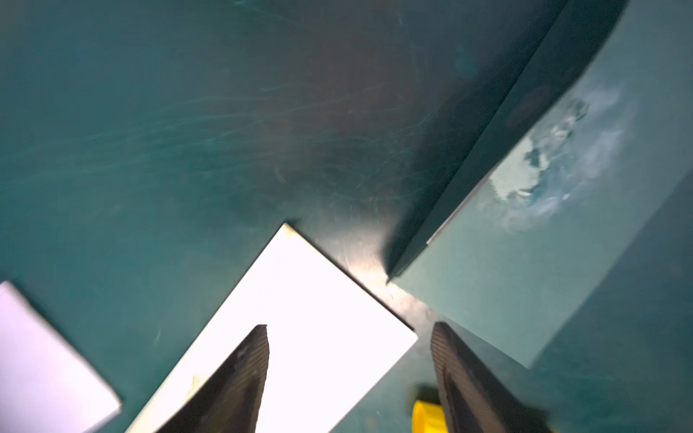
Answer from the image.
**Question:** More than 7.1cm between the camera and the spot at [461, 75]?
**Answer:** Yes

**Question:** Estimate the camera's range to the spot at [455, 280].
**Answer:** 15.8cm

**Question:** Work out how far the spot at [448, 152] is from the camera's viewpoint.
**Answer:** 14.4cm

**Question:** How much more distant from the viewpoint is the spot at [403, 412] than the spot at [499, 94]?
**Answer:** 3.8cm

**Question:** Tell me how far into the scene the spot at [112, 215] sits, measured from the camera.
**Answer:** 15.4cm

